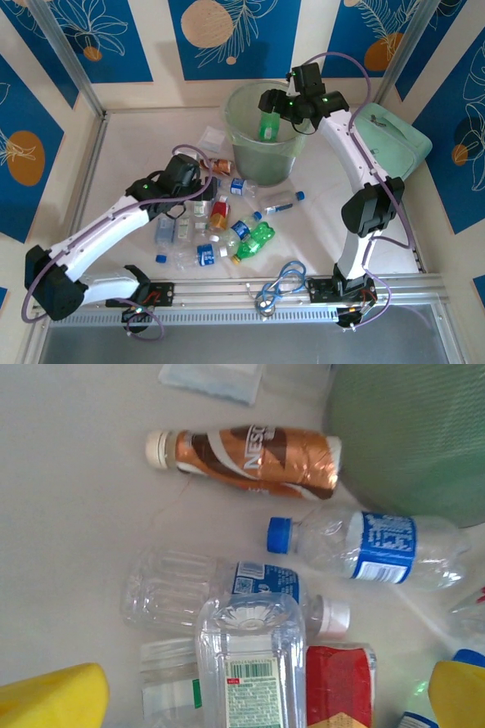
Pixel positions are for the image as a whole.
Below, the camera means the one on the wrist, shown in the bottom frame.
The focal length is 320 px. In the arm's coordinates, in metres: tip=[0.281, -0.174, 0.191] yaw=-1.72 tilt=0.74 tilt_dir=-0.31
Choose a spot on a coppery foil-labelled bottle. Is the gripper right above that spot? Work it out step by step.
Coppery foil-labelled bottle: pixel (249, 461)
Where the gripper would land: (248, 669)
Error right in the picture: about 0.005 m
Error up in the picture: about 0.152 m
Picture right, in the arm's axes = (cos(yaw), sin(yaw)) = (cos(-1.72), sin(-1.72)) = (-0.149, -0.989)
Picture up, in the arm's axes = (-sin(yaw), cos(yaw)) = (0.989, -0.149)
Move = error right * picture right + error up * picture up = 0.005 * (-0.149, -0.989) + 0.152 * (0.989, -0.149) = (0.150, -0.028) m
Goal = tip + move = (0.281, -0.174) + (0.150, -0.028) = (0.431, -0.202) m
Distance to move = sqrt(0.150^2 + (-0.028)^2) = 0.153 m
Lined up (within 0.02 m)? 0.153 >= 0.02, so no
